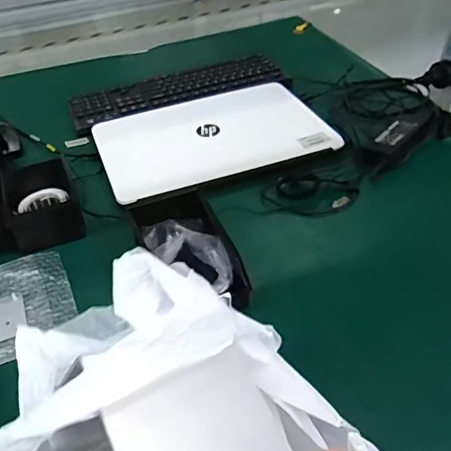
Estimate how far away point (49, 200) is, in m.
0.694
